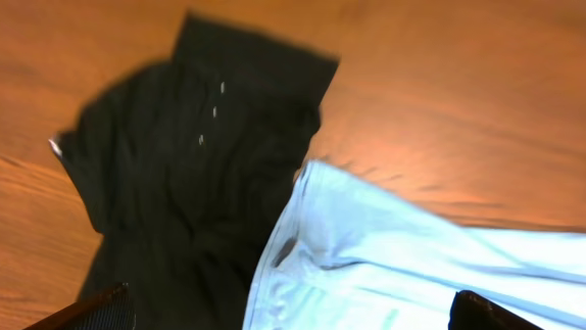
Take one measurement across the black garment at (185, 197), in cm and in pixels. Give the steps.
Actual span ≈ 27.0 cm
Opposite edges: (61, 155), (272, 227)
Apparent span = √((272 − 61)² + (227 − 155)²) = 223 px
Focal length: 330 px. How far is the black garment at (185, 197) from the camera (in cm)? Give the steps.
Distance = focal length × actual span / apparent span = 330 × 27.0 / 223 = 40.0 cm
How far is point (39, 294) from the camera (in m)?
0.42
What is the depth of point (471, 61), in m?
0.42
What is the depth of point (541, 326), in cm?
41.2
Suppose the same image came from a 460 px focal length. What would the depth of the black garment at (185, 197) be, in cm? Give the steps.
Distance = focal length × actual span / apparent span = 460 × 27.0 / 223 = 55.7 cm
